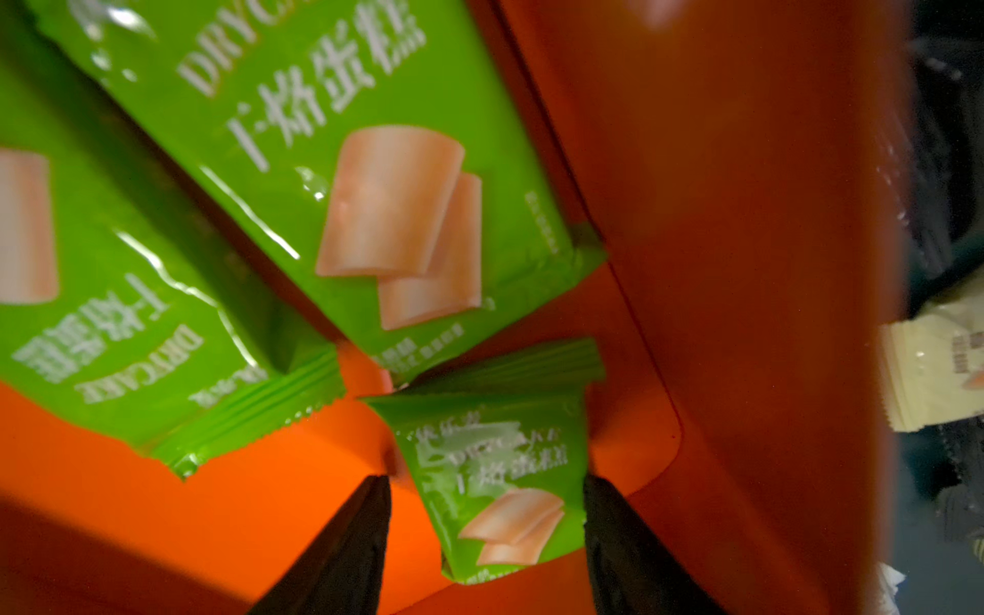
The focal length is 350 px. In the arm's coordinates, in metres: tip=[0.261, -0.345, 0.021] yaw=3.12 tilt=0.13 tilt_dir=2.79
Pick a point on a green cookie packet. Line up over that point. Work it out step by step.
Green cookie packet: at (490, 428)
Going straight down, the gripper lands at: (487, 493)
Error right in the picture ≈ 0.000 m
Error up in the picture ≈ 0.027 m
Picture right, in the arm's axes = (cos(yaw), sin(yaw)) = (cos(3.12), sin(3.12)) = (-1.000, 0.022)
Picture up, in the arm's axes = (-sin(yaw), cos(yaw)) = (-0.022, -1.000)
Move = error right · picture right + error up · picture up = 0.000 · (-1.000, 0.022) + 0.027 · (-0.022, -1.000) = (-0.001, -0.027) m
Goal = tip + move = (0.261, -0.345) + (-0.001, -0.027) = (0.260, -0.372) m
Length of the move = √((-0.001)² + (-0.027)²) = 0.027 m
Lined up already (within 0.02 m)? 0.027 ≥ 0.02, so no
